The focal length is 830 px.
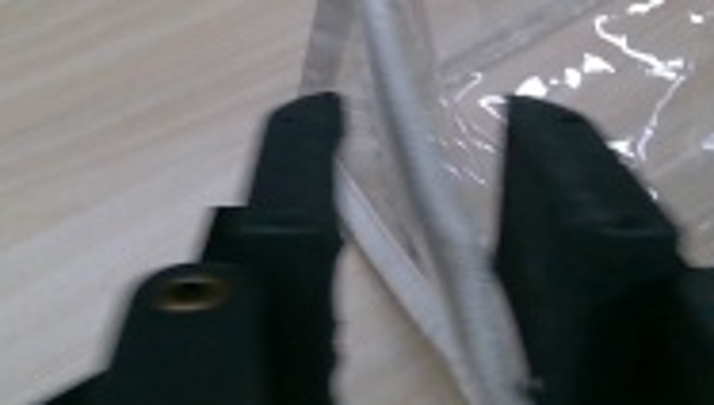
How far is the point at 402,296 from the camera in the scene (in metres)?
0.270

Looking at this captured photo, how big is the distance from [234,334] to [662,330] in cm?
4.0

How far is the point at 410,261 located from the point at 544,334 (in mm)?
187

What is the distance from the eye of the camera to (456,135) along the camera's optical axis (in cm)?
29.6

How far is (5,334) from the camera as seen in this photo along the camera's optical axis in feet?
0.898

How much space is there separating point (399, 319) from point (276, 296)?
19.2 centimetres

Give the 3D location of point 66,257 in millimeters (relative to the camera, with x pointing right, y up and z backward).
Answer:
(-99, -18, -283)

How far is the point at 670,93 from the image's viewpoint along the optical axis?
299 millimetres

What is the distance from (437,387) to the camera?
0.856 feet

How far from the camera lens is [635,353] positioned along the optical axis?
0.268ft

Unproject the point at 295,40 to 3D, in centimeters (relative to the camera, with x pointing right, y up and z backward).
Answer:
(-2.4, 6.3, -31.6)

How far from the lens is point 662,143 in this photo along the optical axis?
29.1 cm

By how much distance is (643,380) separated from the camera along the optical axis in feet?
0.272

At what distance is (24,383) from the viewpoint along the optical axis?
0.267 m

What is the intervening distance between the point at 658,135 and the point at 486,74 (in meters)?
0.064

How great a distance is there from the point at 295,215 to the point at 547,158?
30mm

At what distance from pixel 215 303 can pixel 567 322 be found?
3.4cm

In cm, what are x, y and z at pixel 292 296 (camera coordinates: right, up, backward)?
(-0.6, -0.9, -8.1)
